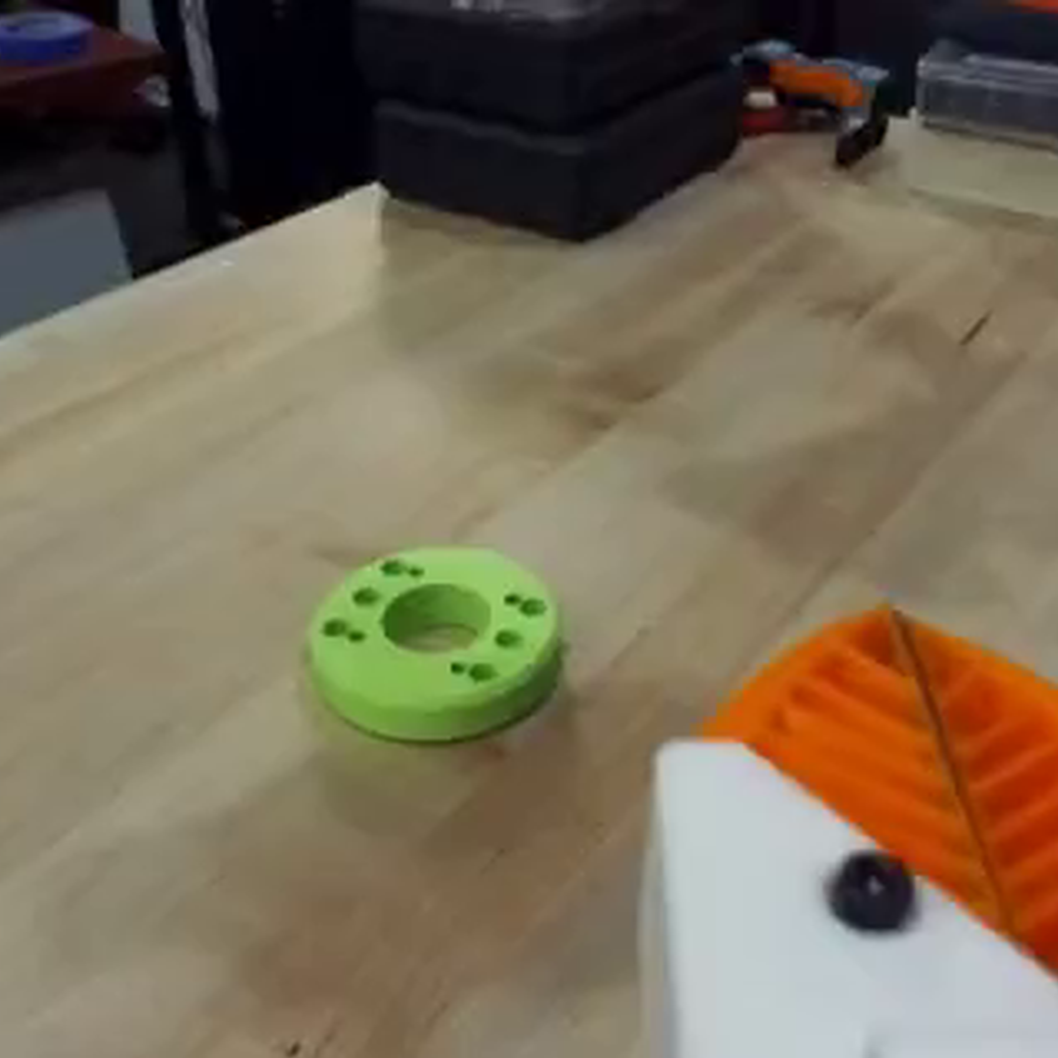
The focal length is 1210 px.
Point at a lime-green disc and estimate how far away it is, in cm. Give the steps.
Pixel: (436, 625)
Edges: (310, 645), (558, 645)
Size in pixels = 558 - 310 = 248 px
Physical size ≈ 8.5 cm
Distance = focal length * physical size / size in pixels = 1210 * 8.5 / 248 = 41.5 cm
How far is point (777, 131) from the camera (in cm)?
92.8
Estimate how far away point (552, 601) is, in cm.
43.1
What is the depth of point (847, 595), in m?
0.474
